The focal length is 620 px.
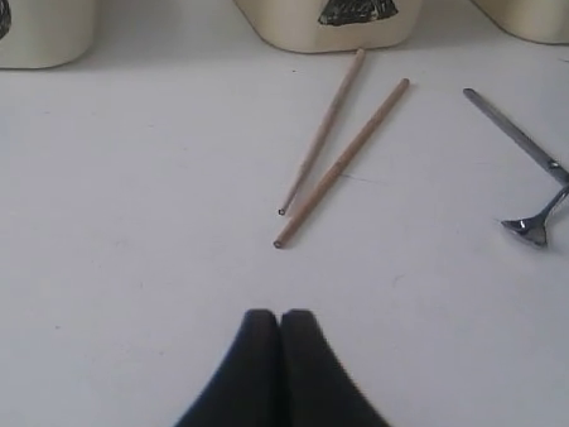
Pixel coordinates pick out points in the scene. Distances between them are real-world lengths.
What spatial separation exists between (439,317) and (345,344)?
0.056m

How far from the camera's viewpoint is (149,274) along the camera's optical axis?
330mm

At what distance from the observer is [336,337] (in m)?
0.312

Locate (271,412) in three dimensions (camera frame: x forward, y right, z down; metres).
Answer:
(0.086, -0.002, 0.027)

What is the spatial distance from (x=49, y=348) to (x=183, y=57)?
0.982 feet

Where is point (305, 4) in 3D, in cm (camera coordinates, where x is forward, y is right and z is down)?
(50.8, 1.8, -17.2)

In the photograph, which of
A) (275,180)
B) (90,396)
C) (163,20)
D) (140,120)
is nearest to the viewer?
(90,396)

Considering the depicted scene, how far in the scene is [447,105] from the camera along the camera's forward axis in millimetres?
502

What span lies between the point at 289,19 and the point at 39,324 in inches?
13.09

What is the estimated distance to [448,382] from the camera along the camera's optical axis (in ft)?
0.985

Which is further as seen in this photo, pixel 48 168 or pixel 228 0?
pixel 228 0

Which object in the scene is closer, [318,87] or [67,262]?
[67,262]

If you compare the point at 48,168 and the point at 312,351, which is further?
the point at 48,168

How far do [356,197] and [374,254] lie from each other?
2.03 inches

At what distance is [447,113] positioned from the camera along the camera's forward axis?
0.494 meters

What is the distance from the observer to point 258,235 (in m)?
0.362

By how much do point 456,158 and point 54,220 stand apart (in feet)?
0.897

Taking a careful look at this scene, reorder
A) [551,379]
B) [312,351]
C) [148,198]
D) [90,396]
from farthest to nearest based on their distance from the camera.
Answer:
[148,198], [551,379], [90,396], [312,351]

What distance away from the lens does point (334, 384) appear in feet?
0.293

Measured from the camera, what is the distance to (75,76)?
47.6 cm

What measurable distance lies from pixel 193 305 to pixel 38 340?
2.92 inches

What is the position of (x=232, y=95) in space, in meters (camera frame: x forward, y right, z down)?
(0.479, -0.040, -0.092)

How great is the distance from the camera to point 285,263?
34.8 cm
